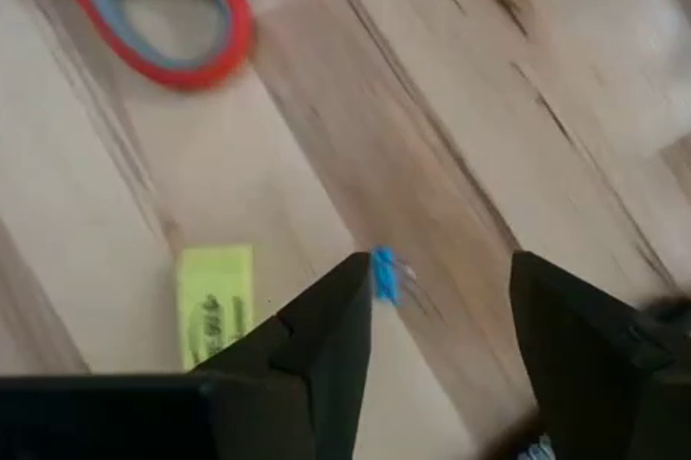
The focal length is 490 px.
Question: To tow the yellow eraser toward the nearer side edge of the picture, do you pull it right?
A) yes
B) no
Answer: B

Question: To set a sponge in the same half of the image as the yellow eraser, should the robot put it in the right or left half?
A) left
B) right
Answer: A

